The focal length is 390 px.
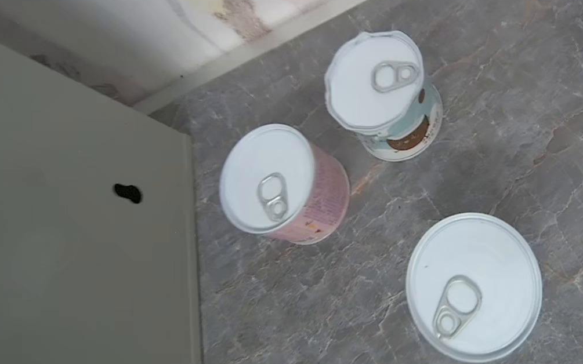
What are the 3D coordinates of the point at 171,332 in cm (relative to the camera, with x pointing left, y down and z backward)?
(8.4, 10.8, -34.6)

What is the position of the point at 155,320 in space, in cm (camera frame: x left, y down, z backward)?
(9.3, 9.6, -33.9)

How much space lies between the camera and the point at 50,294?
288mm

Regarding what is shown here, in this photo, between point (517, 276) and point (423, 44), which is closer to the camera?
point (517, 276)

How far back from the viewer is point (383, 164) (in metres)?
0.315

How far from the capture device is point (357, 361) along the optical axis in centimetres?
28.8

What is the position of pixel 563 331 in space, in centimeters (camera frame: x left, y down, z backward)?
(-17.2, 9.1, -21.6)

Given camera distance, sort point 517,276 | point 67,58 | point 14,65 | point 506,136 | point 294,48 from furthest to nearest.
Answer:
point 67,58 > point 294,48 > point 14,65 > point 506,136 > point 517,276

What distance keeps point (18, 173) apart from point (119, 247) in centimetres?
7.4

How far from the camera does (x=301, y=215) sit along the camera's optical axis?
282 mm

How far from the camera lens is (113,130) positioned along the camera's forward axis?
36.3 centimetres

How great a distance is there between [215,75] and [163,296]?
22.7cm

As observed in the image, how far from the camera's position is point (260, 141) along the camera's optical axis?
1.009ft

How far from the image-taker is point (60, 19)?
43.2 cm

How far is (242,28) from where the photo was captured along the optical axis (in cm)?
45.1

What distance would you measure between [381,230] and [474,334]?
11.7 cm

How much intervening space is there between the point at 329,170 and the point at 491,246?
0.441 ft

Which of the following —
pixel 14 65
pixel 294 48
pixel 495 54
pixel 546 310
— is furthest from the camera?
pixel 294 48

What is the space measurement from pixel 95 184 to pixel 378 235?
8.12 inches

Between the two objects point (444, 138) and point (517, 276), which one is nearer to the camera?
point (517, 276)

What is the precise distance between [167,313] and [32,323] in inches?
3.57

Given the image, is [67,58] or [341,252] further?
[67,58]

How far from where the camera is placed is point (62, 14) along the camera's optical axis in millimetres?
427
